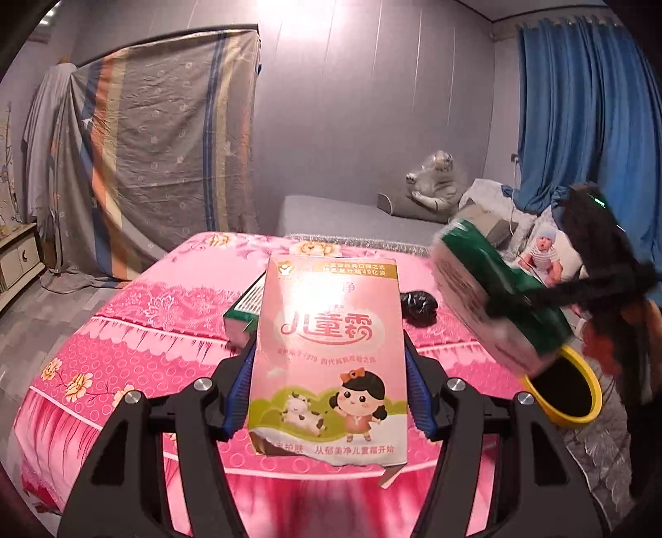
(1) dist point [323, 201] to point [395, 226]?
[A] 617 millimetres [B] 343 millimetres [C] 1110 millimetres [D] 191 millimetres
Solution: A
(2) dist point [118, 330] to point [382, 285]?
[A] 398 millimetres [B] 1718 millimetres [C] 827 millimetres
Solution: A
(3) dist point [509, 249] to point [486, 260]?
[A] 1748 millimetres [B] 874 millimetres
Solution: A
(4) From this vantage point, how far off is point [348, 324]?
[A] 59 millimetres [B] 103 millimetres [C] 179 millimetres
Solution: B
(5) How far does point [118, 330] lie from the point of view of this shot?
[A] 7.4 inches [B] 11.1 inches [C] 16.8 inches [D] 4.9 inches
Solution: B
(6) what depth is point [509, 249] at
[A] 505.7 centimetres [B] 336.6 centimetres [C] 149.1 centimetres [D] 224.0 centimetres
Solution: C
